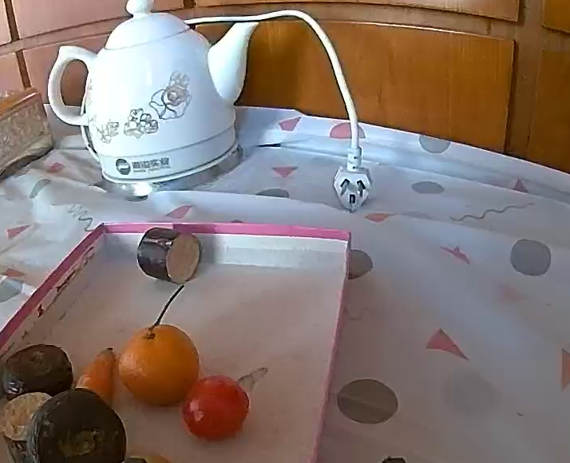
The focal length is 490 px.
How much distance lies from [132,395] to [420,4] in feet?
1.421

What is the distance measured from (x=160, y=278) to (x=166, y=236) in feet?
0.097

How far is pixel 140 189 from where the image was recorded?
47.0cm

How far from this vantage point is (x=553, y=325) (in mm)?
283

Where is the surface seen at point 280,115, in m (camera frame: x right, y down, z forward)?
(-0.004, -0.132, 0.547)

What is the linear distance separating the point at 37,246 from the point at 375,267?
0.289 m

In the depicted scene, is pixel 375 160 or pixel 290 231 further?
pixel 375 160

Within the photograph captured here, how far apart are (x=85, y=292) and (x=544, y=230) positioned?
368 millimetres

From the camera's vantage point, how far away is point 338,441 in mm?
213

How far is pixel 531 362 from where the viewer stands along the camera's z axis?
0.255 metres

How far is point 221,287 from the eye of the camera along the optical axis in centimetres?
31.8

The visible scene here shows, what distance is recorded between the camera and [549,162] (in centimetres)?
44.8

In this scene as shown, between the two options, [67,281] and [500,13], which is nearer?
[67,281]

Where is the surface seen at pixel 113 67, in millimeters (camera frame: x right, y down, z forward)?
(-157, -161, 429)

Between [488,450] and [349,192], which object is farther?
[349,192]

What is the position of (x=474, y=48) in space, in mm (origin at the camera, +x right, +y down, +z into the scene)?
(185, -189, 439)

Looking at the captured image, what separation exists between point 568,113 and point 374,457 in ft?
1.283

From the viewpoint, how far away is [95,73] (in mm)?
444

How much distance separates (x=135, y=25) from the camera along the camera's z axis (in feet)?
1.426

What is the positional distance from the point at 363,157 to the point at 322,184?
72 mm

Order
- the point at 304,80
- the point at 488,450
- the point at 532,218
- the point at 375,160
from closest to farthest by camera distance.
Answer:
the point at 488,450 → the point at 532,218 → the point at 375,160 → the point at 304,80

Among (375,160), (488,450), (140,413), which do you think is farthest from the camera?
(375,160)

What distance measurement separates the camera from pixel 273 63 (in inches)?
21.60
